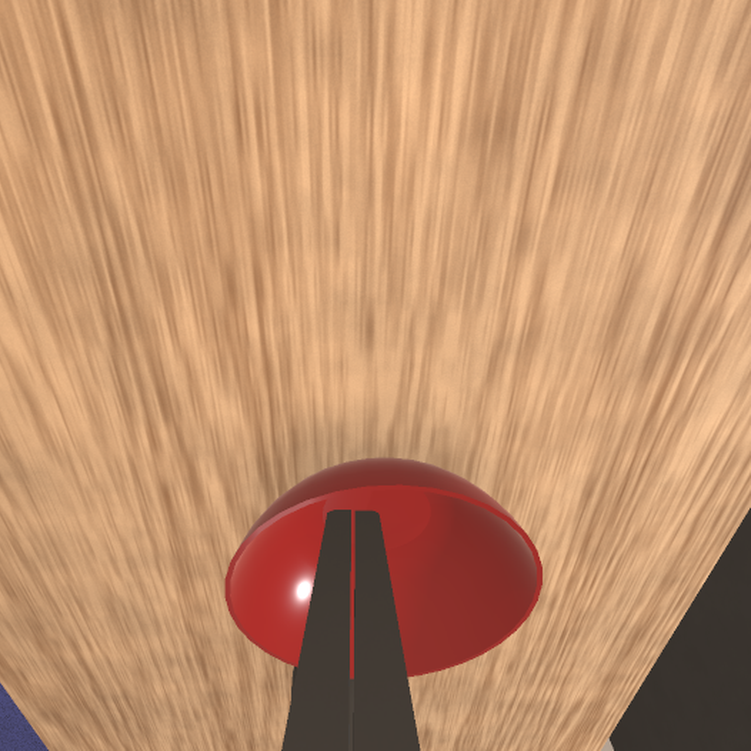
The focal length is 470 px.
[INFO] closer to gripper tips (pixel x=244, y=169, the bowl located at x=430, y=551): pixel x=244, y=169
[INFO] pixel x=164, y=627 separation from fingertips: 0.332 meters
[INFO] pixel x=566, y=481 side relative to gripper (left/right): right
